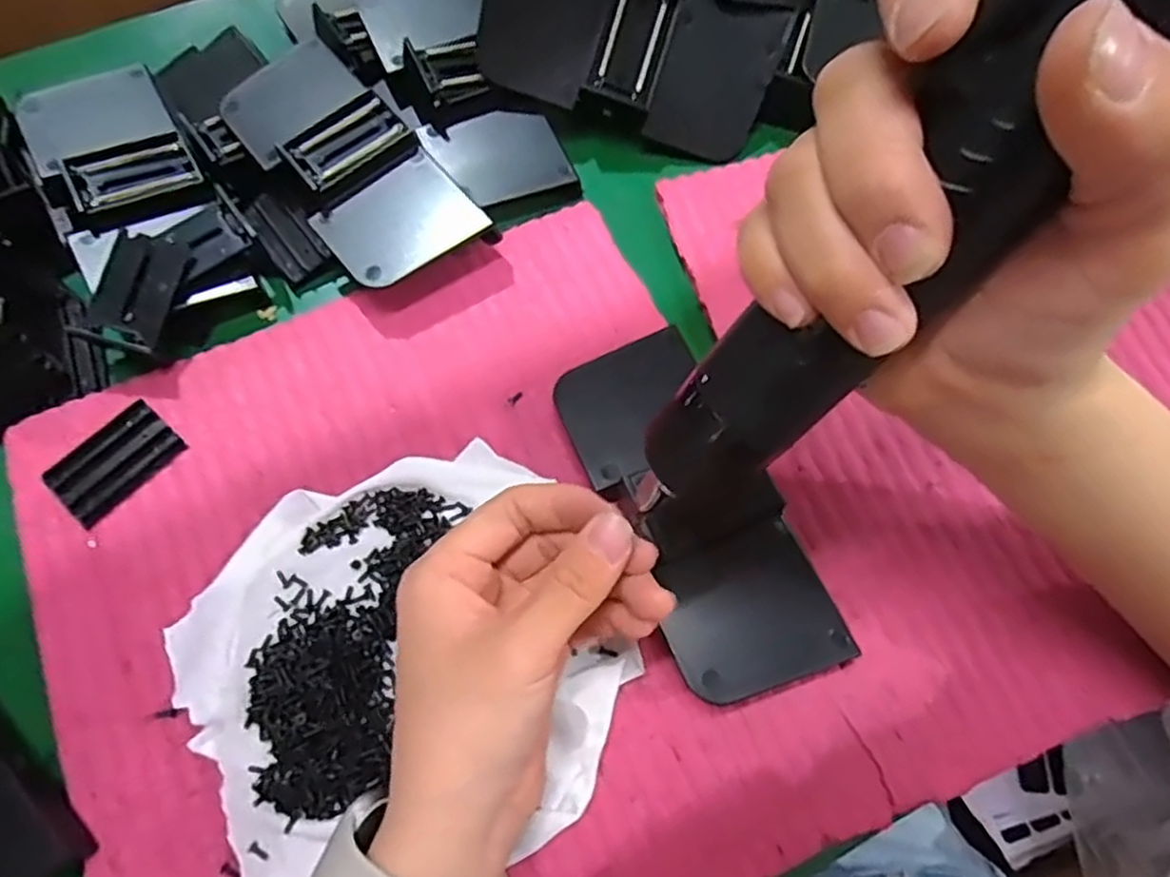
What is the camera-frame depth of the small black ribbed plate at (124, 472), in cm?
33.0
